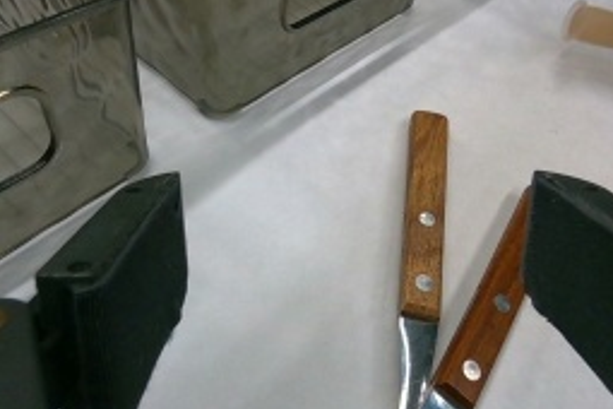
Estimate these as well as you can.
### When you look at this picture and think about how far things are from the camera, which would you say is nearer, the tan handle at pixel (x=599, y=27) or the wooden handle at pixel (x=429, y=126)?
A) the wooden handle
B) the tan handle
A

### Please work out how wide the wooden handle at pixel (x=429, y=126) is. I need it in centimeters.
1.4 cm

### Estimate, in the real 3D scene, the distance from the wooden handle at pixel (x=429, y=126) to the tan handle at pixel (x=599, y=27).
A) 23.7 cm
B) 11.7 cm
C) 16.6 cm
B

